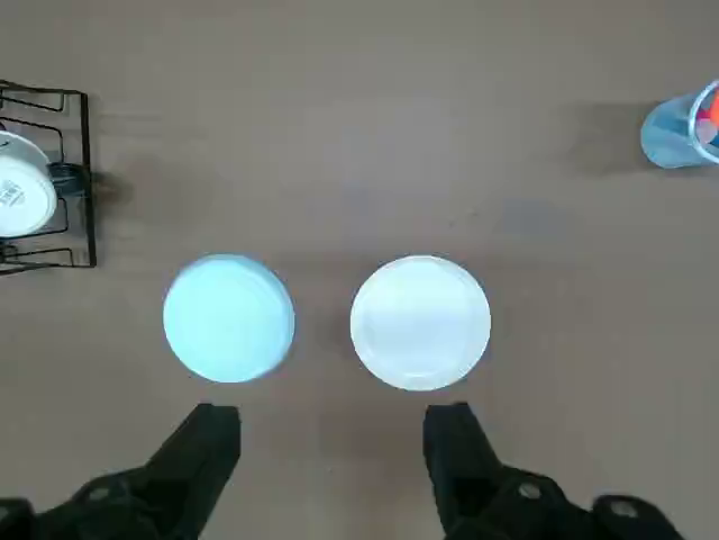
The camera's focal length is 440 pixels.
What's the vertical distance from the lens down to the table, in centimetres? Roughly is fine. 57 centimeters
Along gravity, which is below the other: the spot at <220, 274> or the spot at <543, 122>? the spot at <543, 122>
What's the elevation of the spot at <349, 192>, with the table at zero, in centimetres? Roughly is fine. 0 centimeters
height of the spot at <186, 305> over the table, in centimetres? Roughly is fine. 3 centimeters
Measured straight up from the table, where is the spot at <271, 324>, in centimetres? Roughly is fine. 2 centimeters
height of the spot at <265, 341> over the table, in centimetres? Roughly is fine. 2 centimeters
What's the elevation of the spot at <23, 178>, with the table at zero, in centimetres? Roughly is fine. 14 centimeters
